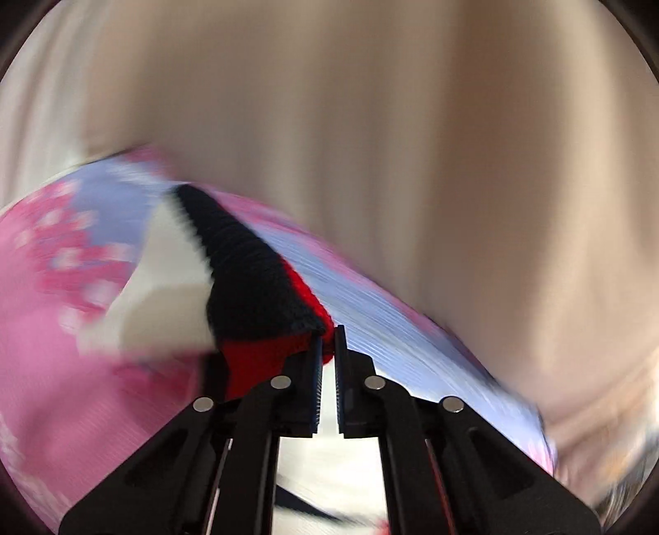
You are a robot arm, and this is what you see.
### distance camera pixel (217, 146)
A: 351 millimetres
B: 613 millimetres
A

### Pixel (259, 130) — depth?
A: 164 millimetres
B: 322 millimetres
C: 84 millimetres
B

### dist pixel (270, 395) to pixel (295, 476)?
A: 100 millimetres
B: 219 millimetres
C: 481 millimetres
B

